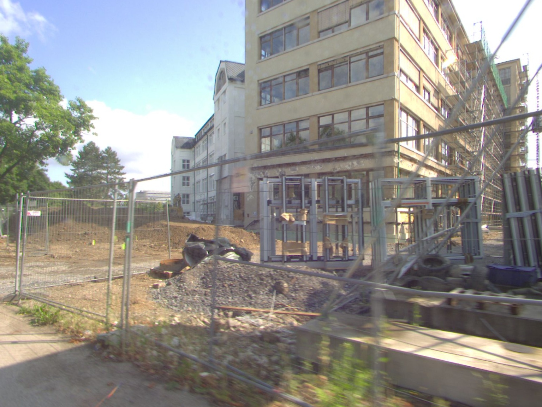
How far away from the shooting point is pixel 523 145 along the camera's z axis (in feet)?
198

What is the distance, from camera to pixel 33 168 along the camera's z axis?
25.3 meters

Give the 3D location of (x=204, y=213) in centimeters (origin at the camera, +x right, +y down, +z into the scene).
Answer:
(-1378, 194, 7191)

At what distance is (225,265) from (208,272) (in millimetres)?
394

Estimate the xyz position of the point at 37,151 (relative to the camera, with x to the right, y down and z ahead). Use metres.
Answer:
(-13.20, -2.80, 19.93)

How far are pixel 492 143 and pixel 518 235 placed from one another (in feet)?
168

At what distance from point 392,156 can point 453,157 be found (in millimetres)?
17605

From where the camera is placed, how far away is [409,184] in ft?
30.8

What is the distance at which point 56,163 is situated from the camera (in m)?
20.4

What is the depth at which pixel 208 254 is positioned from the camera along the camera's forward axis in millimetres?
8491

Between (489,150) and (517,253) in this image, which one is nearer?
(517,253)

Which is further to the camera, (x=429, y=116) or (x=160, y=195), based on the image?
(x=160, y=195)

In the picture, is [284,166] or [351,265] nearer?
[351,265]

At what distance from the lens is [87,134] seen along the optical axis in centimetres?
2313

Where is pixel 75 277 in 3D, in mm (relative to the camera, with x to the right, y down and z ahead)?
(-5442, 1991, 9712)

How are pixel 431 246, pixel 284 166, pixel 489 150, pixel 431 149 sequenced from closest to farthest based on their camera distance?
1. pixel 431 246
2. pixel 284 166
3. pixel 431 149
4. pixel 489 150

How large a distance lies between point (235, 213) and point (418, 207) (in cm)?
3451

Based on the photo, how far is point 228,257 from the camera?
28.7ft

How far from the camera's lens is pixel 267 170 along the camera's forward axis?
95.4 ft

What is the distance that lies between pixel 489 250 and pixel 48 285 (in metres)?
19.3

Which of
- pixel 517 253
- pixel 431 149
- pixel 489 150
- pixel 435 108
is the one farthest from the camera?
pixel 489 150

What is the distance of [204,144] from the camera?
72.4 meters

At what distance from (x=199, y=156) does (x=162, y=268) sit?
70103 millimetres
